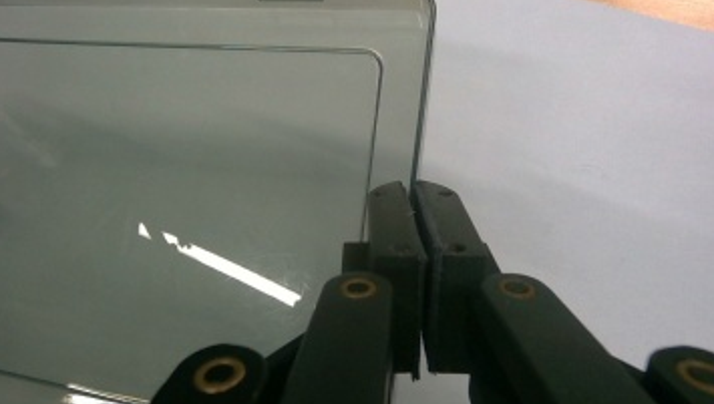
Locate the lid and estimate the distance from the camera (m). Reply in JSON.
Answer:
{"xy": [163, 191], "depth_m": 0.186}

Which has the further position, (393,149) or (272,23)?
(272,23)

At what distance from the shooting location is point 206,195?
0.182 metres

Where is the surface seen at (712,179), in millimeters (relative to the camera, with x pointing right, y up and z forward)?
(127, 8, 151)

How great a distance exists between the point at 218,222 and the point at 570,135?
14.3 centimetres

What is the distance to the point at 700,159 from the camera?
0.506 ft

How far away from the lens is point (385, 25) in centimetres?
19.5

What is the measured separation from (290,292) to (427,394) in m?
0.059

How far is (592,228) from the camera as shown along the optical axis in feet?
0.499

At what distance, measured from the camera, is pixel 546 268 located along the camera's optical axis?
0.150 meters

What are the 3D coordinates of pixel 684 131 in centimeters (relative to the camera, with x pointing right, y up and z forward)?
(12.3, 2.6, 15.9)

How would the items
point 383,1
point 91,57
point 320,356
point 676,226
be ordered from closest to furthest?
point 320,356
point 676,226
point 383,1
point 91,57

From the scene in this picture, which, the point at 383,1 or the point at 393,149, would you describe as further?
the point at 383,1

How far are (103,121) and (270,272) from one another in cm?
11.5

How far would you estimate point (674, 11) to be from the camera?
0.666 feet

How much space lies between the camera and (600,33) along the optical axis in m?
0.182

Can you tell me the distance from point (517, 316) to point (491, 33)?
6.32 inches

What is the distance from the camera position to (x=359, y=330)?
0.205 ft
